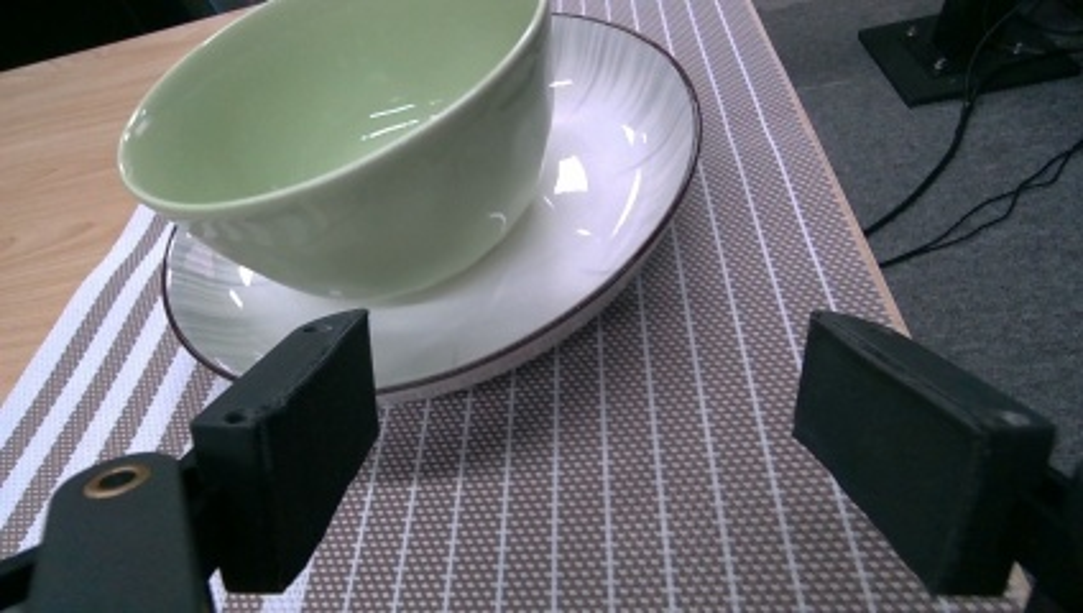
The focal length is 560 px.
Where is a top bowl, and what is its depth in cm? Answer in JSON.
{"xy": [333, 141], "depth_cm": 20.2}
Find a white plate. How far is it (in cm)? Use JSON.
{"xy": [455, 333], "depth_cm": 16.9}
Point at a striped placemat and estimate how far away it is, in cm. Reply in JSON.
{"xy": [598, 484], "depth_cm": 13.6}
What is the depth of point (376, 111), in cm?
20.4
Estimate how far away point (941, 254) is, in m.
0.909
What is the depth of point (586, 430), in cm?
14.6
